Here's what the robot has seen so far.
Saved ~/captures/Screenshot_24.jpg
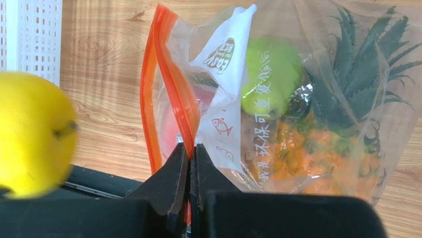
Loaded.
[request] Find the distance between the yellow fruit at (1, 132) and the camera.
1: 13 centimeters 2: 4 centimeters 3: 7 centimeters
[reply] 1
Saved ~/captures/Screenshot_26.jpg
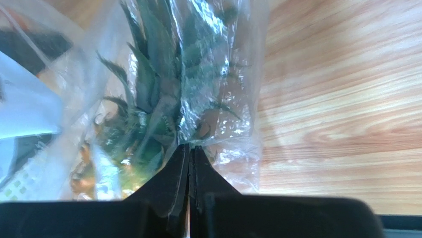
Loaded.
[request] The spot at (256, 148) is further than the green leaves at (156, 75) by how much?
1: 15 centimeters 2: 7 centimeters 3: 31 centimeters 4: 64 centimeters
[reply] 2
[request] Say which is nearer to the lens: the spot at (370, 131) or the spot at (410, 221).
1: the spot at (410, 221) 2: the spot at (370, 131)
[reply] 2
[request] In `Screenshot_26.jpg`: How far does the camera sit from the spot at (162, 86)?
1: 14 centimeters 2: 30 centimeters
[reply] 1
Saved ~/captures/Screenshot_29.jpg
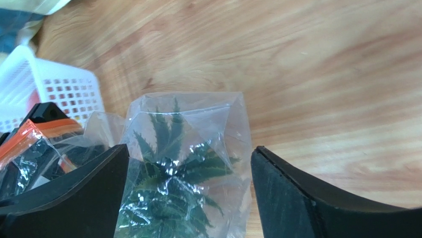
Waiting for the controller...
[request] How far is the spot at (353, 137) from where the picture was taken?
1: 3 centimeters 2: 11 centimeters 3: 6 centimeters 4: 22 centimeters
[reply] 4
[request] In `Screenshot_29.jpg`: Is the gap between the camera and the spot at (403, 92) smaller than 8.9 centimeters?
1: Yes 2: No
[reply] 2
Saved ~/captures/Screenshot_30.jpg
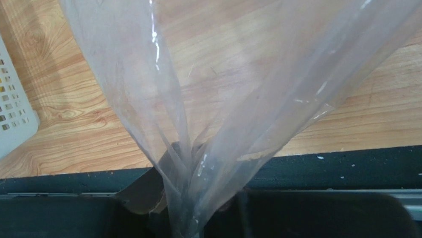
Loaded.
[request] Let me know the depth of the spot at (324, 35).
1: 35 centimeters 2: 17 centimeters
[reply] 2
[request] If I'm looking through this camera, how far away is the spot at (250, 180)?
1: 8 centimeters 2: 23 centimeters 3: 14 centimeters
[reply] 2
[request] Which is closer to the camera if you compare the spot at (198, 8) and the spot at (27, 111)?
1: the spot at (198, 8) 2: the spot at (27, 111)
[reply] 1
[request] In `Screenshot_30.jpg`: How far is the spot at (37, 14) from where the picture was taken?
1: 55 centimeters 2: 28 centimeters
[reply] 2
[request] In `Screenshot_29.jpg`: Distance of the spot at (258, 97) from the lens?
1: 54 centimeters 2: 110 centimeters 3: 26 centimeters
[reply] 3
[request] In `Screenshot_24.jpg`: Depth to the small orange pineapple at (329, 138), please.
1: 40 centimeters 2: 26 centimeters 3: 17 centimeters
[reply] 2
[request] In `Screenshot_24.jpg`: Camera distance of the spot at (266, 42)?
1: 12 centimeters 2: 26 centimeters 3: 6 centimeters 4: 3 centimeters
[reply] 2
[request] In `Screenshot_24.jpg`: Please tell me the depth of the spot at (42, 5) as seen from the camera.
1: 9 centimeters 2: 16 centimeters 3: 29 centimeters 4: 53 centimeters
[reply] 3
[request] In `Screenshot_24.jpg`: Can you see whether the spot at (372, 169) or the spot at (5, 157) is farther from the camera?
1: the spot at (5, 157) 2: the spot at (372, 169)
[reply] 2
